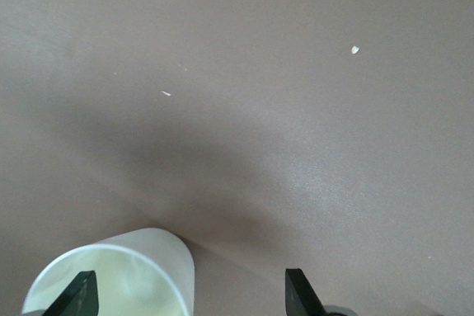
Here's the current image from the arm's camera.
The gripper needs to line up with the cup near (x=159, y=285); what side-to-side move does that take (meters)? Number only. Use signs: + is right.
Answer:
-0.024
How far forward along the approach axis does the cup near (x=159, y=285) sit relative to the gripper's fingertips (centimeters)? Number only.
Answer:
4.7
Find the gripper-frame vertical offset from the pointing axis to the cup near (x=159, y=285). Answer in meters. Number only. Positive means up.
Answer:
-0.031
